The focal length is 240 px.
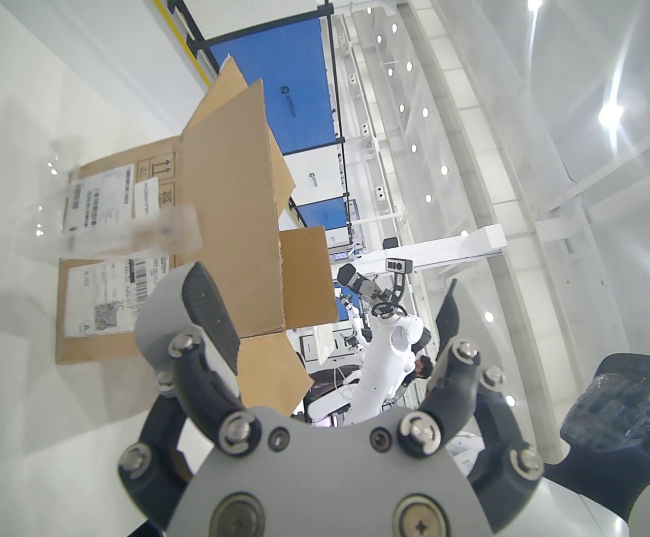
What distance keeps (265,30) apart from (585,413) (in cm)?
276.4

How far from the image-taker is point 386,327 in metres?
0.652

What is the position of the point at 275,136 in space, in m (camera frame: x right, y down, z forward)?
(-0.675, -1.589, 2.871)

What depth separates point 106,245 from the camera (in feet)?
0.809

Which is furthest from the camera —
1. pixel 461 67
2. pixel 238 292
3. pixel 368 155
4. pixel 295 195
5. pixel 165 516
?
pixel 368 155

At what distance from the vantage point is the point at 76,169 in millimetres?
289

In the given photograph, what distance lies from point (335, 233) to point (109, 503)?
570.6cm

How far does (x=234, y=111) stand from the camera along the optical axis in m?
0.228

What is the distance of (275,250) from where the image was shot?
0.187m

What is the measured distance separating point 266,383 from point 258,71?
2.724 metres

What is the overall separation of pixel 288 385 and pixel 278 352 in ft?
0.197

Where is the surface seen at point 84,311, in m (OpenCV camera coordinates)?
(-0.254, 0.045, 0.234)

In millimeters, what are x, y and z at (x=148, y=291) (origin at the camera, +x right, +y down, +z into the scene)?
(-180, 23, 231)

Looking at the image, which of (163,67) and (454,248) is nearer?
(163,67)

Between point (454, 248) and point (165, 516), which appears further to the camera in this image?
point (454, 248)

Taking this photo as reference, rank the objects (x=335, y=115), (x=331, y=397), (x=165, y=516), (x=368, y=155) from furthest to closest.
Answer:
(x=368, y=155), (x=335, y=115), (x=331, y=397), (x=165, y=516)

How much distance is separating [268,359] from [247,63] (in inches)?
104.68

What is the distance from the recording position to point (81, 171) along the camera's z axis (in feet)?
0.897

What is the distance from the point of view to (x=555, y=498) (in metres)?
0.309

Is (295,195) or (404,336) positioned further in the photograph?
(295,195)

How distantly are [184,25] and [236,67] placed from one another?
246.5cm

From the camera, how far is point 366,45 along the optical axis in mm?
6960

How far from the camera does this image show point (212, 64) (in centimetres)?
203.3
